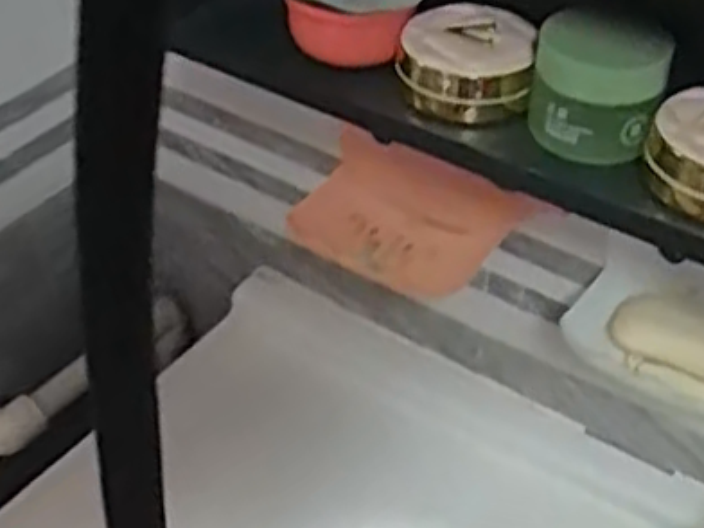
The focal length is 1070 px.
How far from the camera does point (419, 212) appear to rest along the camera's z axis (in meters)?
0.708

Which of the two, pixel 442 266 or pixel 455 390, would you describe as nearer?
pixel 442 266

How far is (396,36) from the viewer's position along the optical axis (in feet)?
1.831

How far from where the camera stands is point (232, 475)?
2.567 feet

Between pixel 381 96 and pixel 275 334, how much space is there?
11.62 inches

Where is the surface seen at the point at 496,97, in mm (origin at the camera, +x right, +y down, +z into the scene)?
(73, -84, 541)

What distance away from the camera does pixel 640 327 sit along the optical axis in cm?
60.4

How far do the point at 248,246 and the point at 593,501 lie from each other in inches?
13.64

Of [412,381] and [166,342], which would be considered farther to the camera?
[166,342]

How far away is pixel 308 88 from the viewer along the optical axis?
59.9 cm

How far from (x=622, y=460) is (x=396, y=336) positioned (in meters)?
0.196

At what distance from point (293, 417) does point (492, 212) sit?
0.787ft

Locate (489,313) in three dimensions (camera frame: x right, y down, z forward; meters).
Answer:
(0.091, 0.033, 0.706)

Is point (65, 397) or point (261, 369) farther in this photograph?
point (65, 397)

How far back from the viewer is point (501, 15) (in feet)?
1.854

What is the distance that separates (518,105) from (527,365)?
26.3 centimetres

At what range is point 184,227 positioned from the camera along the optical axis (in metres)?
0.978

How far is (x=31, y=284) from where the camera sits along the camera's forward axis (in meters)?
0.894

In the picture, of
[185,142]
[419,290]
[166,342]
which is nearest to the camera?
[419,290]

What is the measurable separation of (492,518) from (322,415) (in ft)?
0.518

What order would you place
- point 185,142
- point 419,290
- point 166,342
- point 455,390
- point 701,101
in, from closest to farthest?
point 701,101 < point 419,290 < point 455,390 < point 185,142 < point 166,342

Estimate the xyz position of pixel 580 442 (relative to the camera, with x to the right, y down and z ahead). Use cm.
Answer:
(15.8, 12.3, 73.1)

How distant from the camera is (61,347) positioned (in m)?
0.925
